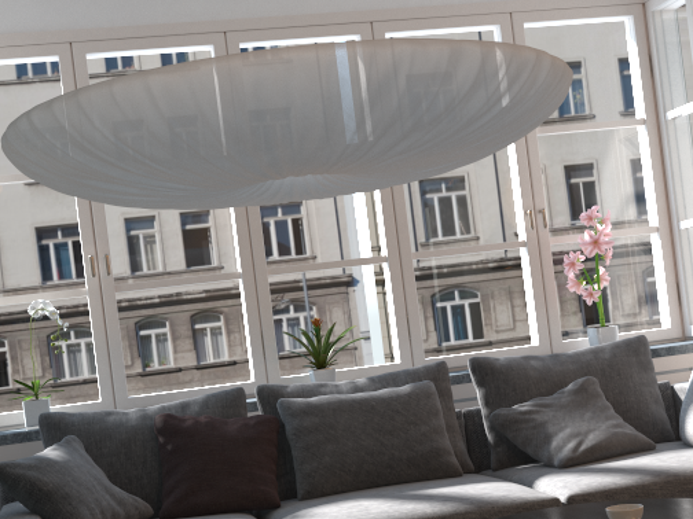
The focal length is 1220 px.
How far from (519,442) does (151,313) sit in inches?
2221

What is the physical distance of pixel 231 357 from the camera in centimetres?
5951

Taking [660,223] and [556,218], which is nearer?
[660,223]

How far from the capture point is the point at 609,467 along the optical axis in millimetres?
4482

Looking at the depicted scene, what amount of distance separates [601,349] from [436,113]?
2797 mm

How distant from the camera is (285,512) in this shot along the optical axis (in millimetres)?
4390

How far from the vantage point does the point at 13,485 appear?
4184 mm

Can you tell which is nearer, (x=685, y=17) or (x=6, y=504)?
(x=6, y=504)

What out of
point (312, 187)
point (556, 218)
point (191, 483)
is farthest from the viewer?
point (556, 218)

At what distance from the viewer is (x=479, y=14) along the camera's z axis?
5866 mm

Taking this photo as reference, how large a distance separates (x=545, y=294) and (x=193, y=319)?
180ft

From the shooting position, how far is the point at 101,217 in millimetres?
5385

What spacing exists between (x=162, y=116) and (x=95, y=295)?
2908mm

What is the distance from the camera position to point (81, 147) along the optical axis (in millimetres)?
2737

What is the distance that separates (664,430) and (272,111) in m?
3.12

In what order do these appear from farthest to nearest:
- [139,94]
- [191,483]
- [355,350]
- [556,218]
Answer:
1. [355,350]
2. [556,218]
3. [191,483]
4. [139,94]

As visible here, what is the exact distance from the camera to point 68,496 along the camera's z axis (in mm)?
4196

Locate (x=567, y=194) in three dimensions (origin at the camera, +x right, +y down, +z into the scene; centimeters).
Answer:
(984, -289, 5474)

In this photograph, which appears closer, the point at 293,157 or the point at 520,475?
the point at 293,157

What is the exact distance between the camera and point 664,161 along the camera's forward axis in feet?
19.7

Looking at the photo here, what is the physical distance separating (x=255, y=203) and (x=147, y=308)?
189 ft

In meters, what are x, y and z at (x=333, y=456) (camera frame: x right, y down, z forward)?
(-0.05, 0.76, 4.64)

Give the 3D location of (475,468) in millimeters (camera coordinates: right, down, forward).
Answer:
(542, 884, 5086)
